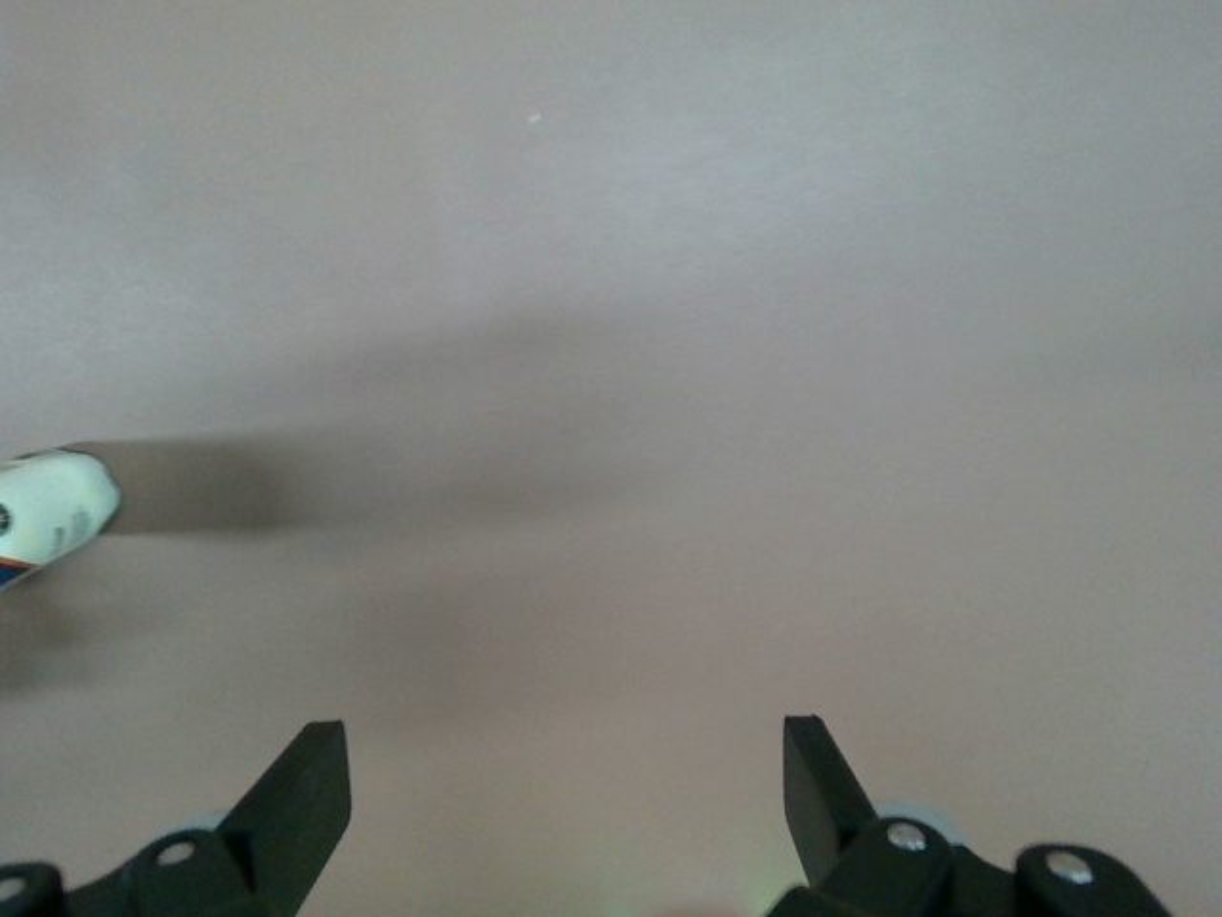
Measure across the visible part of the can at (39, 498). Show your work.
Real span ≈ 6.9 cm
Edge pixels: (19, 459), (67, 553)
Span in the image = √((67 - 19)² + (553 - 459)²) = 106 px
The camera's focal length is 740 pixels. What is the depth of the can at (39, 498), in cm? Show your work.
Distance from the camera = focal length × real span / span in the image = 740 × 6.9 / 106 = 48.2 cm
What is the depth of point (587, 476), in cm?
55.7
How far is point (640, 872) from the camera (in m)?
0.66
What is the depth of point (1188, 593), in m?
0.59
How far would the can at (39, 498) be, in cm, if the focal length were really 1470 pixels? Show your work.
Distance from the camera = focal length × real span / span in the image = 1470 × 6.9 / 106 = 95.7 cm
